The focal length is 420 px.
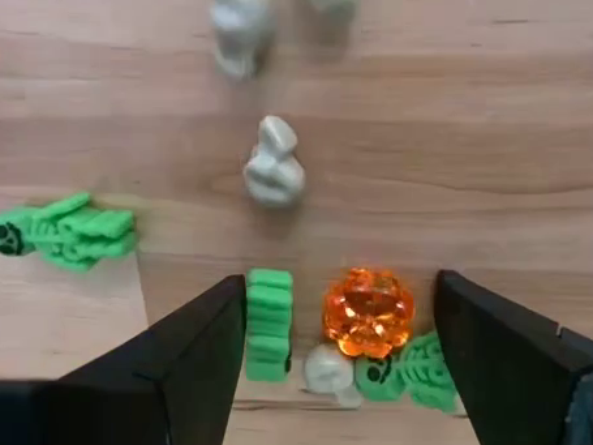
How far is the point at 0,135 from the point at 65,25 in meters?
0.034

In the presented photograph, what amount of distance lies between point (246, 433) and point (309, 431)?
21 millimetres

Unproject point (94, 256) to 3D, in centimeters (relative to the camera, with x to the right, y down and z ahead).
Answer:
(-5.0, 0.8, 10.5)

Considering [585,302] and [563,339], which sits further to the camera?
[585,302]

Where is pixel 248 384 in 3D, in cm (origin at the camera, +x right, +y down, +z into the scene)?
(-1.4, 4.9, 12.8)

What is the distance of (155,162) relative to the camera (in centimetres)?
10.2

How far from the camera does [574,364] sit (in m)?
0.060

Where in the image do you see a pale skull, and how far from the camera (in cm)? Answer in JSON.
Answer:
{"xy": [330, 368], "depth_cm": 11.4}

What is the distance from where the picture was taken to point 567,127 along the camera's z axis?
0.086 meters

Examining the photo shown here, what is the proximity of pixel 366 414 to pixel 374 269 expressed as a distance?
0.050m

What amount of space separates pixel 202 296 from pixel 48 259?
46 mm

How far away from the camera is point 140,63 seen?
0.307 feet

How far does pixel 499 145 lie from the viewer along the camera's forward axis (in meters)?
0.090

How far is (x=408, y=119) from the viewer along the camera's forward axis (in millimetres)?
90

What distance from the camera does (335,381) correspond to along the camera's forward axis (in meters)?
0.114

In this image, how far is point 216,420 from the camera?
82 mm

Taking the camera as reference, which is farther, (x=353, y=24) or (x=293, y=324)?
(x=293, y=324)

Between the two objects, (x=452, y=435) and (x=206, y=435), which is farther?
(x=452, y=435)
